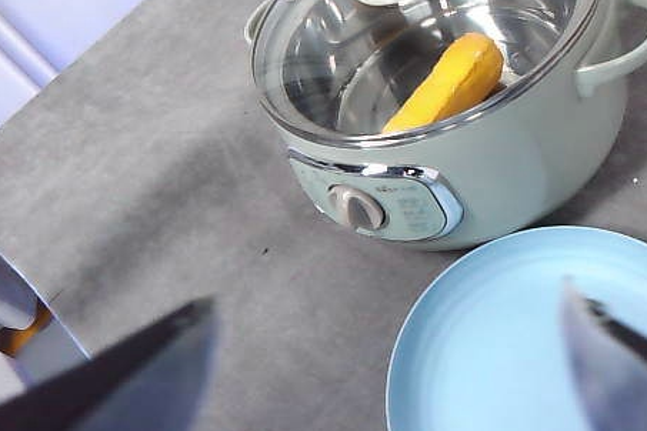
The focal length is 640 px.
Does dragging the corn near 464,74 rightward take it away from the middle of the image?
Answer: Yes
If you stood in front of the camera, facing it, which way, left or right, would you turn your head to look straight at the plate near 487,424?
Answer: Left
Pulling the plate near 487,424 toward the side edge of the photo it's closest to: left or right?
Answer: Right
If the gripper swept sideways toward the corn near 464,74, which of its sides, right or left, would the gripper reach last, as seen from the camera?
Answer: Right
